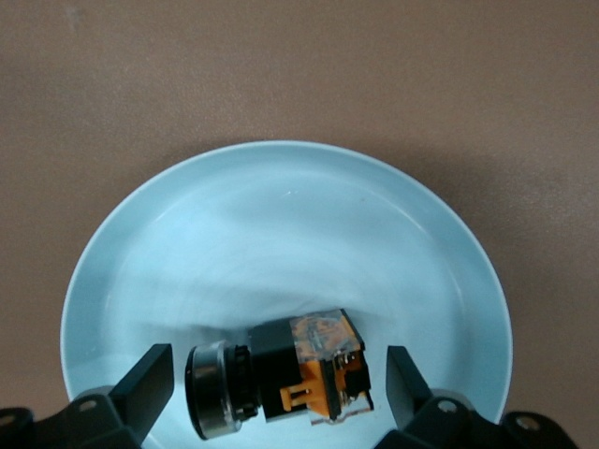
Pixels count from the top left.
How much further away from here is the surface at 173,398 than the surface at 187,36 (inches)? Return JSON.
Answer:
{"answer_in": 1.0}
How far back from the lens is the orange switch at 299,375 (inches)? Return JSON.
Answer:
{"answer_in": 5.1}
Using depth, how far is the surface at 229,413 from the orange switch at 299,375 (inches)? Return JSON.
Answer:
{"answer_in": 1.1}
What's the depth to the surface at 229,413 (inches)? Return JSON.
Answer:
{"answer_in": 5.1}
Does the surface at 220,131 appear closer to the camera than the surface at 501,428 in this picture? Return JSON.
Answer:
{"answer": false}
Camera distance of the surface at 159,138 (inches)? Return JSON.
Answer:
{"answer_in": 5.9}
